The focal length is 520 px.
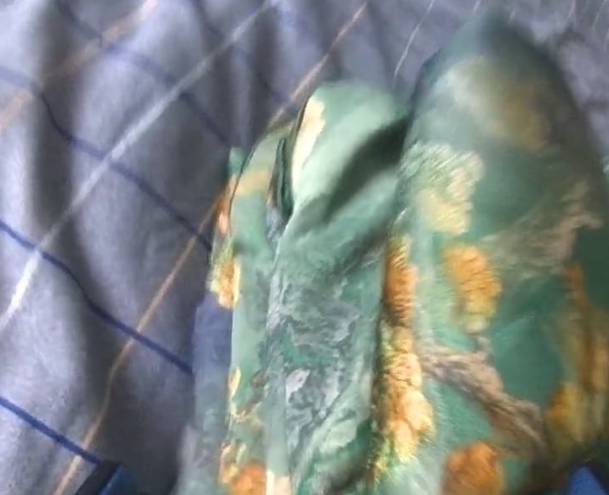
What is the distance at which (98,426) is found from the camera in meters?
0.156

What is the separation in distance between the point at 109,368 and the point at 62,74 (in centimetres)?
12.8

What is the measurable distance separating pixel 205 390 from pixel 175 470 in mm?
31

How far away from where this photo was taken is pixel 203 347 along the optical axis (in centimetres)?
18.8

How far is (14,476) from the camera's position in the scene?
131 millimetres

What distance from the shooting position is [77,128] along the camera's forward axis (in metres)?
0.196

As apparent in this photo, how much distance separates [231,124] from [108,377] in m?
0.131

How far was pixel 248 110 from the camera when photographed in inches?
9.88

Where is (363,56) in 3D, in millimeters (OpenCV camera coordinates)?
(37, -126, 325)

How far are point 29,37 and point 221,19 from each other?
10.5 cm

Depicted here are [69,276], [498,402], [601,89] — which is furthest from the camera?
[601,89]

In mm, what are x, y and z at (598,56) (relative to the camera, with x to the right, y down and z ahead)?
(555, -391, 848)

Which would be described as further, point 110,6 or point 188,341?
point 110,6

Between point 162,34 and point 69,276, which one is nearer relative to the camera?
point 69,276

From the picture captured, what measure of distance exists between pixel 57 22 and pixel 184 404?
0.594 ft

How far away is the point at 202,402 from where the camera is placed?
0.178 metres

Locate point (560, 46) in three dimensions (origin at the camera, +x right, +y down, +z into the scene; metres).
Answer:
(0.377, -0.318, 0.680)

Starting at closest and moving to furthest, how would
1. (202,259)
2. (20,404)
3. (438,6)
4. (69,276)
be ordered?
(20,404), (69,276), (202,259), (438,6)

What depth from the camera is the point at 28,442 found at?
13.9 cm

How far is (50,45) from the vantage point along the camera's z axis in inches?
7.95

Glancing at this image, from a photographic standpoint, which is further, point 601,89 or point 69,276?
point 601,89

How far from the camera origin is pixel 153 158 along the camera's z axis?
0.212 m

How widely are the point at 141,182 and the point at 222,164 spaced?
0.041 m
